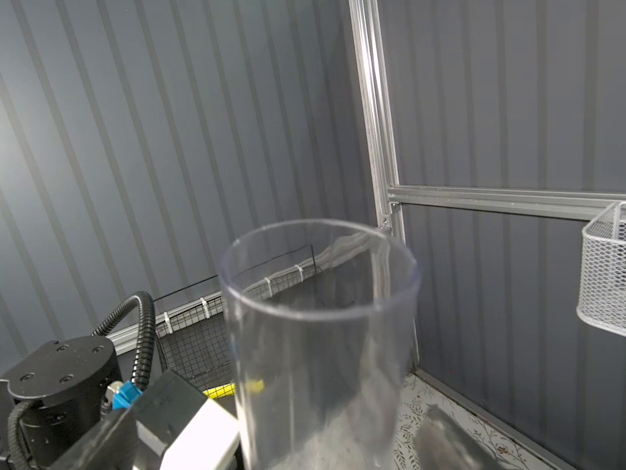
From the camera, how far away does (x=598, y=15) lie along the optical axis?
449mm

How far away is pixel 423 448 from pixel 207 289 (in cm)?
60.0

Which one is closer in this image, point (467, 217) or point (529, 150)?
point (529, 150)

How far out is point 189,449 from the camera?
0.12m

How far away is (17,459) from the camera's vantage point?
6.45 inches

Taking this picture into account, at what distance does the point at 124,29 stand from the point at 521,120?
2.164 feet

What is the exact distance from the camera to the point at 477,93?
1.964ft

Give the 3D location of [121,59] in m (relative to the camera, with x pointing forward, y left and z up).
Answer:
(0.515, 0.324, 0.276)

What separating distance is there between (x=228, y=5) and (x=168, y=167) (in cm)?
30.4

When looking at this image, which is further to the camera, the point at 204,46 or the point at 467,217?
the point at 467,217

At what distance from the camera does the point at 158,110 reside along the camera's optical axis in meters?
0.55

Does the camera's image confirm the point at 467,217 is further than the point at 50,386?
Yes

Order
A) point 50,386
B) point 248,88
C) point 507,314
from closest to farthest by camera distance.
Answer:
point 50,386
point 248,88
point 507,314

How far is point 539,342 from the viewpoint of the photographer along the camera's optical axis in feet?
2.09

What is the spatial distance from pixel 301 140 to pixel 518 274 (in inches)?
18.86

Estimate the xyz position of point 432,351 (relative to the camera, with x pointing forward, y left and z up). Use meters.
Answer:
(0.891, -0.307, -0.289)

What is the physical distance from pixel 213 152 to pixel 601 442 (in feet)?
2.72

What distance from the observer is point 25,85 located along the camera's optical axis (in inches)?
17.84

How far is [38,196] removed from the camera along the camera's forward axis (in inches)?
18.79

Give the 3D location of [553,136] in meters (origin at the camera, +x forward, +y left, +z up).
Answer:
(0.525, -0.350, 0.135)

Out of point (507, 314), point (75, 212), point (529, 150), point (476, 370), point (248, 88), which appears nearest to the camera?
point (75, 212)

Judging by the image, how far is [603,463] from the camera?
1.990 ft

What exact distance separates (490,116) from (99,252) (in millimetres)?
714
